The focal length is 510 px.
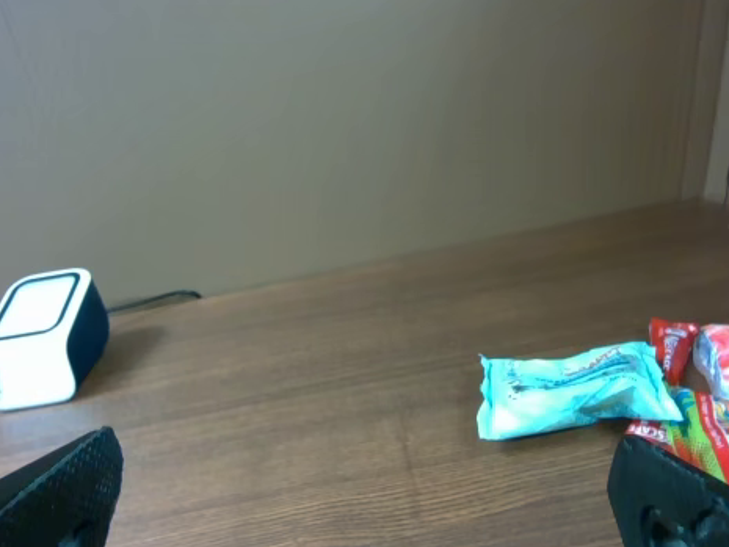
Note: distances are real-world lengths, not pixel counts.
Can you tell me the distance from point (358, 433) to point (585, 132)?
47.0cm

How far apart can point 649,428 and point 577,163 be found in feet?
1.33

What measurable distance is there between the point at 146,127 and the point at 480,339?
0.41m

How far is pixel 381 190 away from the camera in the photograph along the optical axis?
611mm

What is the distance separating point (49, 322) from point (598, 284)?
0.53 metres

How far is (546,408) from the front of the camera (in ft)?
1.08

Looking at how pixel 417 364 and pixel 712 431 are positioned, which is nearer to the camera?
pixel 712 431

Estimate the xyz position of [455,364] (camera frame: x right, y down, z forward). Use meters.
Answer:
(0.076, 0.076, 0.427)

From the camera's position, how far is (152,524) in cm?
32.6

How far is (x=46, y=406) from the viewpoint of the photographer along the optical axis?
1.523ft

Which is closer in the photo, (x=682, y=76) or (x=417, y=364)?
(x=417, y=364)

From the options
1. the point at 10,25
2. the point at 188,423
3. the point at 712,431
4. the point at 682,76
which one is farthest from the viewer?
the point at 682,76

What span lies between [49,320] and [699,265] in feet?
2.10

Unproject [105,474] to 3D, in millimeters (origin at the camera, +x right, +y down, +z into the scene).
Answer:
(-46, 36, 90)

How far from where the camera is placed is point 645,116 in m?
0.62

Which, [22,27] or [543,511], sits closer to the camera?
[543,511]

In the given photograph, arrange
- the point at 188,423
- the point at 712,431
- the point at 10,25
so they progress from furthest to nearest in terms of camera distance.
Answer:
the point at 10,25 > the point at 188,423 > the point at 712,431

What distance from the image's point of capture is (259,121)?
55.8 cm

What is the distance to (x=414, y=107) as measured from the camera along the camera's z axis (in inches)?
22.74

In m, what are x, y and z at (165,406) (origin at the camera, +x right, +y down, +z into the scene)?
(-0.172, 0.115, 0.439)

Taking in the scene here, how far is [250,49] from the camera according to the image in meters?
0.53

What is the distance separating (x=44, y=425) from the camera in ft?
1.44

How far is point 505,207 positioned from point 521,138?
8.7 cm
